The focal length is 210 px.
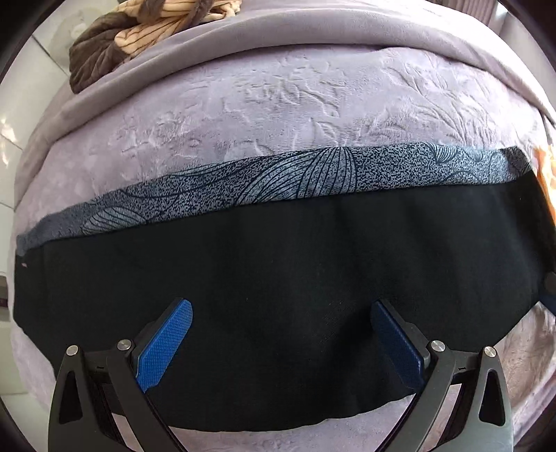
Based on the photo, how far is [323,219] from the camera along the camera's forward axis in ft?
0.409

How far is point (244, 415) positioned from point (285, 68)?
26.8 centimetres

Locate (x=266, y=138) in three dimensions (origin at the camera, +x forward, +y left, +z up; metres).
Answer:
(0.144, 0.010, 0.072)

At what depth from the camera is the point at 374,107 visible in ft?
0.449

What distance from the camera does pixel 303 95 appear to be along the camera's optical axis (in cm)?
14.2

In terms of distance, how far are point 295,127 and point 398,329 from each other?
0.143m

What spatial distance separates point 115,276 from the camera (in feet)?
0.423

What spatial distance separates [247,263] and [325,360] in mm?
69

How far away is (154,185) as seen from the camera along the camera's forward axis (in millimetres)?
137

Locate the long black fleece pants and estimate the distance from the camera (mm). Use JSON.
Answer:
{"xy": [278, 288], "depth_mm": 114}

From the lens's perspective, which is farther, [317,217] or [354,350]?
[317,217]

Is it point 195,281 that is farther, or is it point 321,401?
point 195,281

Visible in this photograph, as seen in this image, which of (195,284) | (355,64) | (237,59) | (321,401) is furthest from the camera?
(237,59)

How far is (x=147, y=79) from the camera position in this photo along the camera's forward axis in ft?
0.592

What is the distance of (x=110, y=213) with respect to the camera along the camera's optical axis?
0.137 metres

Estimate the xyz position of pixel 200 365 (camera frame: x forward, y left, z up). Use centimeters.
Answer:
(10.3, 4.6, -7.5)

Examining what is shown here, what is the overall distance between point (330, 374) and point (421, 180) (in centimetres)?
13.7

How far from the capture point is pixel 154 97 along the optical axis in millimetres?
175

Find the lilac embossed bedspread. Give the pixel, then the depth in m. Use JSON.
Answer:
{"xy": [295, 115], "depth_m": 0.143}
